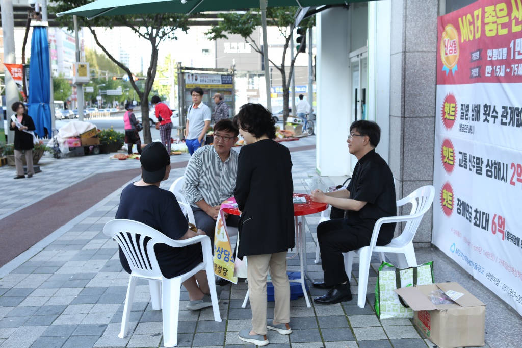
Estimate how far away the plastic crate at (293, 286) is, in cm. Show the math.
Opposite edges: (266, 287), (308, 287)
Real size: about 32.7 cm
Size in pixels = 308 - 266 = 42 px
Focal length: about 520 px
Distance from the camera = focal length * real size / size in pixels = 520 * 32.7 / 42 = 404.9 cm
